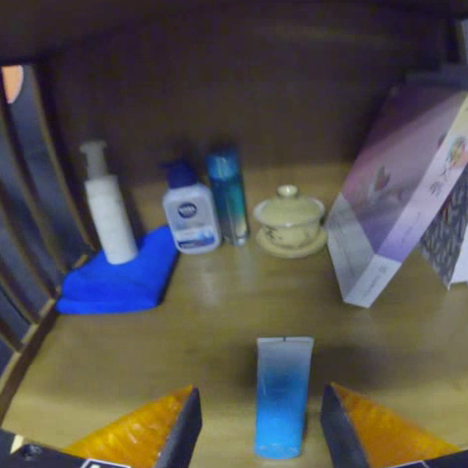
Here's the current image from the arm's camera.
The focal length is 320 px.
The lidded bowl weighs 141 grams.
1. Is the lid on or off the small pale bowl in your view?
The lid is on the bowl.
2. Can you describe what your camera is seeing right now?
My orange-padded gripper is facing a blue tube on a wooden surface, with bottles, a blue cloth, a lidded bowl and a tall box-like item behind it.
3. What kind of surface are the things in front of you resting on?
A brown wooden surface
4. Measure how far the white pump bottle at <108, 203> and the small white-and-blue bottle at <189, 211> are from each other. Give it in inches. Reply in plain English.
The direct distance between the white pump bottle at <108, 203> and the small white-and-blue bottle at <189, 211> works out to 4.1 in.
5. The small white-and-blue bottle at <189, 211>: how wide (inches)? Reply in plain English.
A grasp on the small white-and-blue bottle at <189, 211> requires a jaw opening of about 2.4 in.
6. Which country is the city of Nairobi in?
Kenya
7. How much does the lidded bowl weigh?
141 grams
